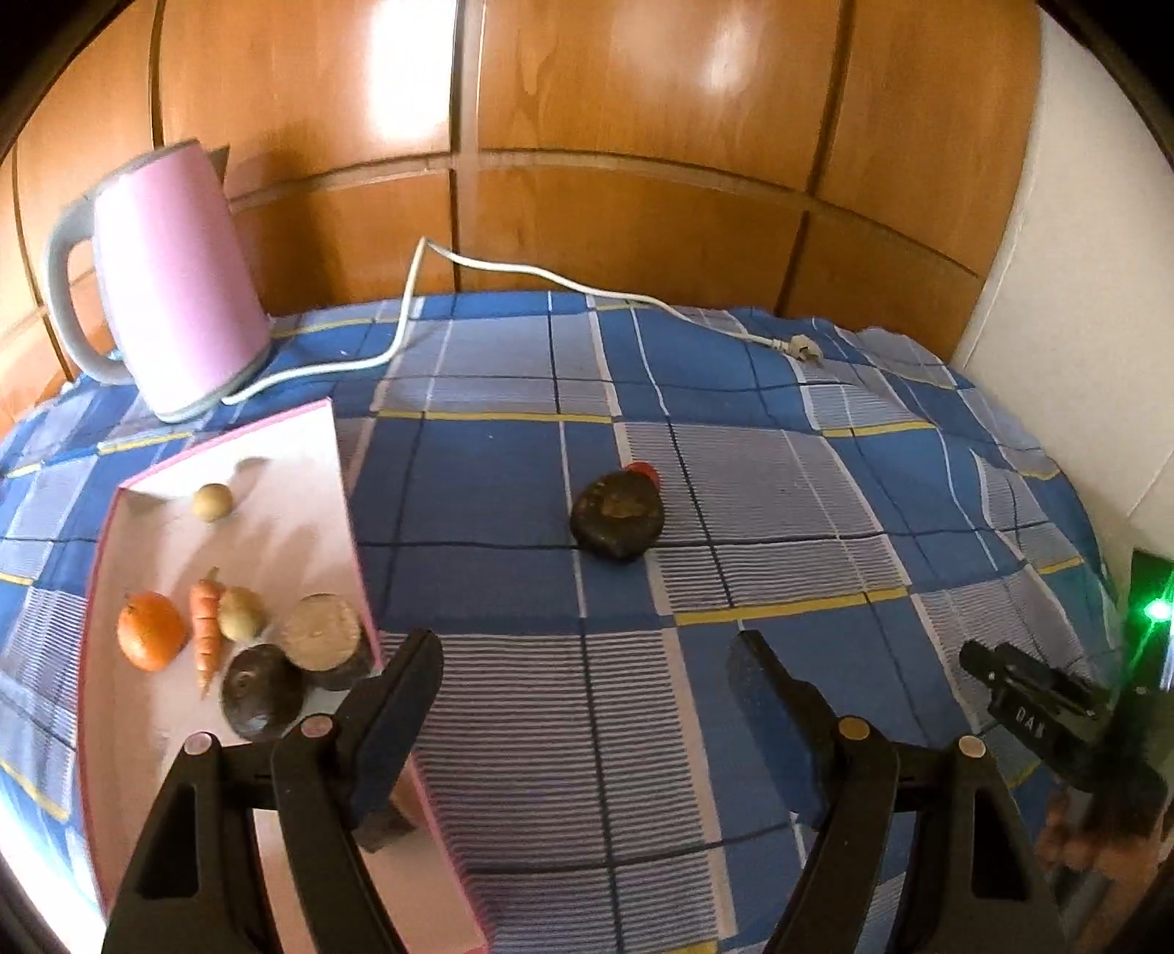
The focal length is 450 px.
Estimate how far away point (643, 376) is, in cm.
34.8
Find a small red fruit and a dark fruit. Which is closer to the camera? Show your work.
Small red fruit: pixel (646, 470), depth ≈ 25.0 cm
Dark fruit: pixel (618, 514), depth ≈ 22.0 cm
Compare the depths: 22.0 < 25.0
Closer to the camera: dark fruit
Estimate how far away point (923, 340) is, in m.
0.516
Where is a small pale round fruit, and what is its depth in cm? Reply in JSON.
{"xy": [213, 503], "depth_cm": 19.8}
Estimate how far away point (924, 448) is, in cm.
31.0
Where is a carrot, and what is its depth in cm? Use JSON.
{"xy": [205, 630], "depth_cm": 15.1}
